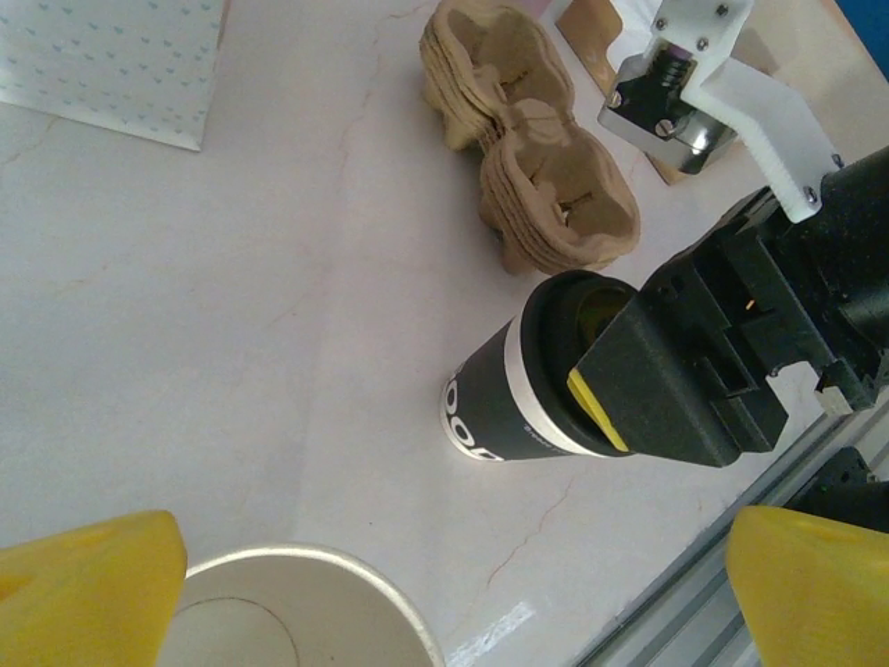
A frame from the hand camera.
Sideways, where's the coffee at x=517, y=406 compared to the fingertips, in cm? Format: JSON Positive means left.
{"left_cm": -2.9}
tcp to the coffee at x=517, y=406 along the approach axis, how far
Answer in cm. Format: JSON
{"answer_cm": 13.5}
